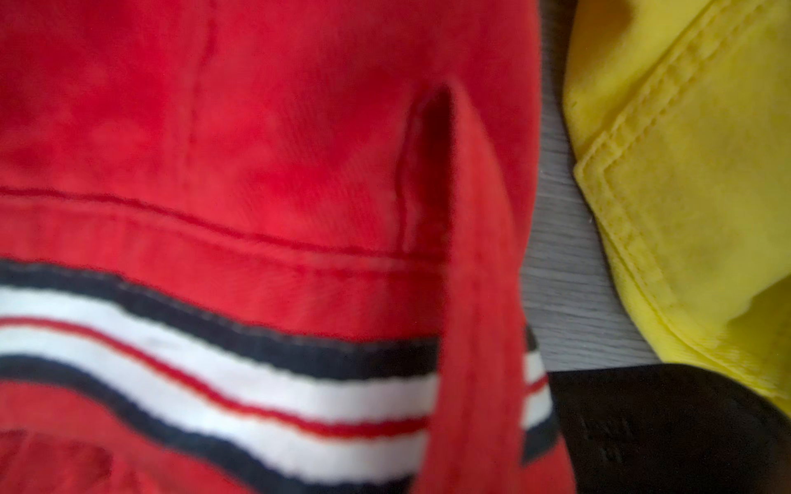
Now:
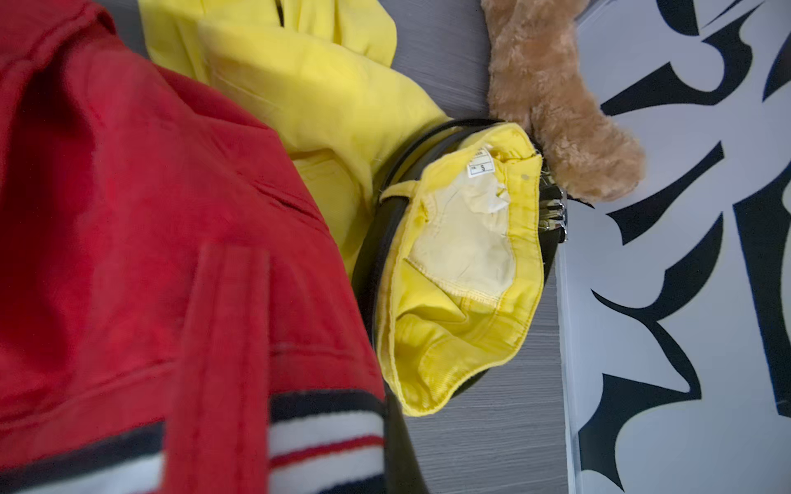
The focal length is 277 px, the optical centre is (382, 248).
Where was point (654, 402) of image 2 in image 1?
out of view
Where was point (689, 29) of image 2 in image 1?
out of view
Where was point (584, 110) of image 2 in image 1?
out of view
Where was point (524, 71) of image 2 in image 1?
out of view
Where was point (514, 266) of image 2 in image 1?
out of view
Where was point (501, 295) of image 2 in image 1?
out of view
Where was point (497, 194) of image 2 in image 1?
out of view
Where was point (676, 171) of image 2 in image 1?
out of view
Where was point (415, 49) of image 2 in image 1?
out of view
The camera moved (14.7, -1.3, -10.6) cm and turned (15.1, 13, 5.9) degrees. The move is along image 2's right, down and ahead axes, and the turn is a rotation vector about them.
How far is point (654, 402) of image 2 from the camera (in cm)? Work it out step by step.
Match in image 1: out of view, so can't triangulate
Depth by eye ≈ 30.3 cm
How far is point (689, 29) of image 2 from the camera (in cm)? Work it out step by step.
Match in image 1: out of view, so can't triangulate
Depth by eye ≈ 30.9 cm
